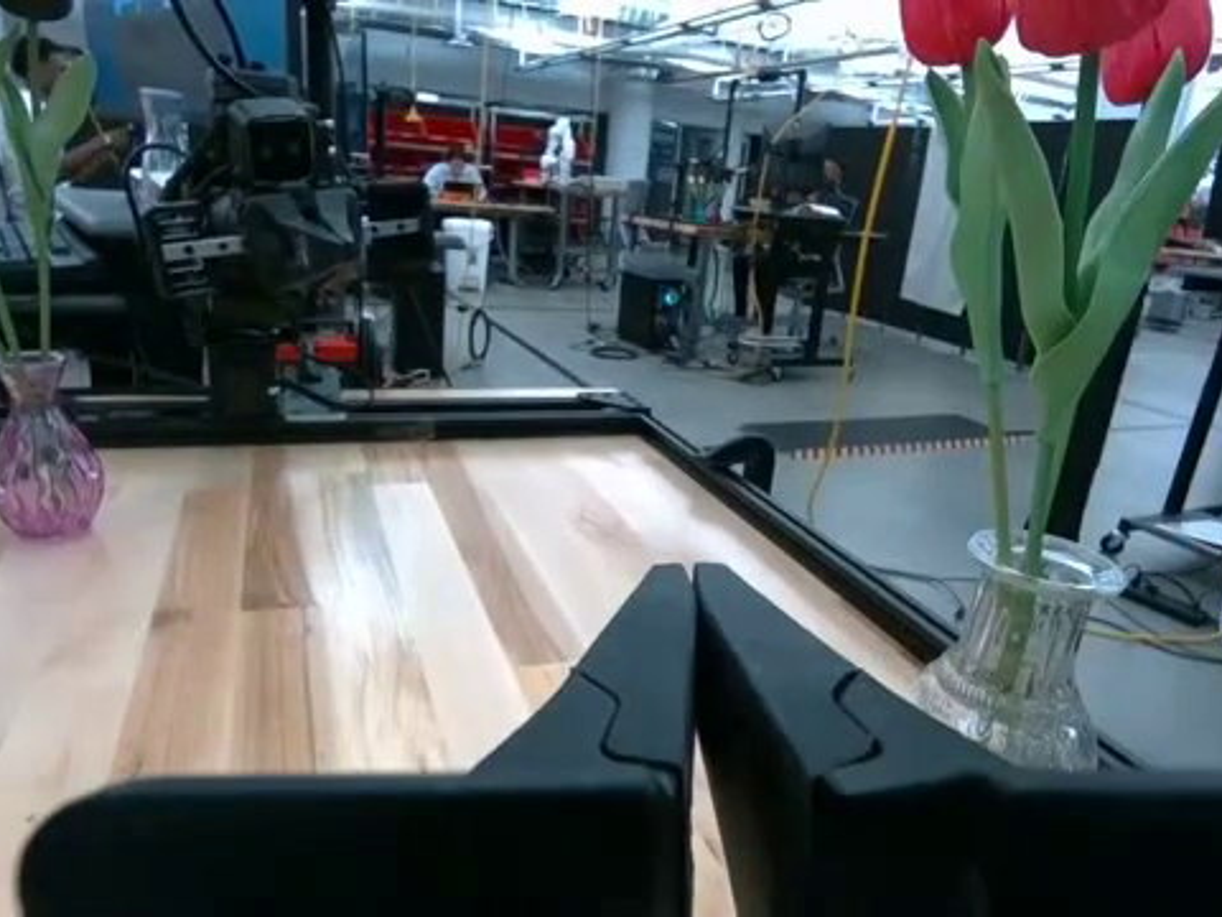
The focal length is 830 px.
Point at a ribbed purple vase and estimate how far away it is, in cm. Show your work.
Position in the image: (44, 482)
Endpoints: (45, 352), (45, 538)
Size in the image = 538 - 352 = 186 px
Physical size ≈ 11.3 cm
Distance = focal length * physical size / size in the image = 830 * 11.3 / 186 = 50.4 cm
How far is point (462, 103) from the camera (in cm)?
506.2
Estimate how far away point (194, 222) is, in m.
0.515
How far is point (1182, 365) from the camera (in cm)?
529.4
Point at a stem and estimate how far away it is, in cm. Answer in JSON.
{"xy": [1078, 177], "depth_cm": 20.8}
